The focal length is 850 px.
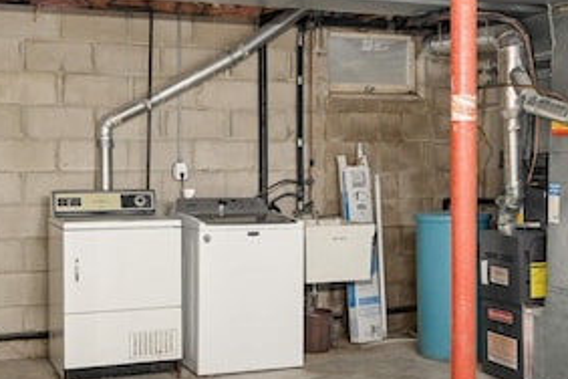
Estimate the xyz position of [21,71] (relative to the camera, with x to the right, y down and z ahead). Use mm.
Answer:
(-1461, -655, 4668)

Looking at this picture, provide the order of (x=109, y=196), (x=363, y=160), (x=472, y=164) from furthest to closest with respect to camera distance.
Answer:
(x=363, y=160)
(x=109, y=196)
(x=472, y=164)

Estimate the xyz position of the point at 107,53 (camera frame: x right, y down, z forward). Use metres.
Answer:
(-1.01, -0.78, 4.83)

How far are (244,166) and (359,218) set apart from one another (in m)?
0.76

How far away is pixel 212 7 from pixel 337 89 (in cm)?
96

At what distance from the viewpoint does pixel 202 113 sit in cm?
505

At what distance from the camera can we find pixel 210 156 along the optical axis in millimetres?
5098

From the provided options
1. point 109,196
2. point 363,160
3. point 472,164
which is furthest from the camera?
point 363,160

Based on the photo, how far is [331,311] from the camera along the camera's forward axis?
527 cm

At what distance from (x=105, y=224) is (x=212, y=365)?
91 centimetres

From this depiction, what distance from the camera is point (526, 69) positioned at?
4476 millimetres

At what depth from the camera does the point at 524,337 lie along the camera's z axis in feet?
14.3

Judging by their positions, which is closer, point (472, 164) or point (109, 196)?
point (472, 164)

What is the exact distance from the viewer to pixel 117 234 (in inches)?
168

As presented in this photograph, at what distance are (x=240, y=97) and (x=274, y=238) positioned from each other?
3.42 feet

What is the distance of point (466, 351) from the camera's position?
2507 mm

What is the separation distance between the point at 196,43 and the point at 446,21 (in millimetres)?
1511

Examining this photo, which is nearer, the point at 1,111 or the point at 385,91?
the point at 1,111

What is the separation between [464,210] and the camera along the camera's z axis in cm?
251

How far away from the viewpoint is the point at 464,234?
2.51 metres

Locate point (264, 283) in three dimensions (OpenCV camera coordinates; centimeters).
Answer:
(-10, 49, 450)

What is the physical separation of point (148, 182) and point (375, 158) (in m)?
1.47
